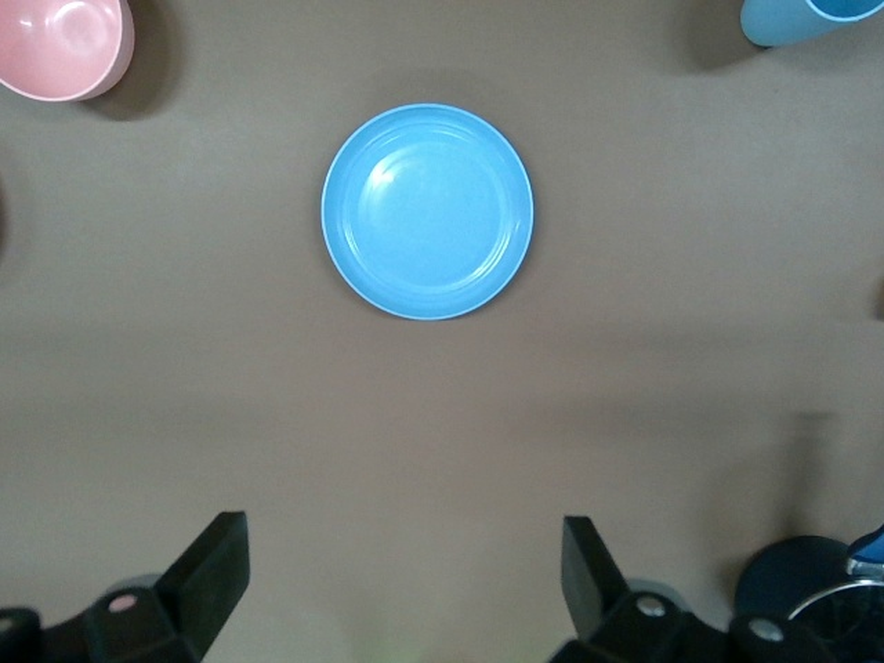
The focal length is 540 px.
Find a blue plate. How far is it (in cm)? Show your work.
Location: (428, 206)
Edge pixels: (427, 104), (427, 319)
Size in the image = 319 - 104 = 215 px
Real size ≈ 20.0 cm
Distance from the camera = focal length · real size / size in the image = 540 · 20.0 / 215 = 50.2 cm
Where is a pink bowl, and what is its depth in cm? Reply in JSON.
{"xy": [65, 49], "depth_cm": 48.4}
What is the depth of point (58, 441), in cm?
58.1
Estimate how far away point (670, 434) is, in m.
0.56
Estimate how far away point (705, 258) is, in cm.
52.6
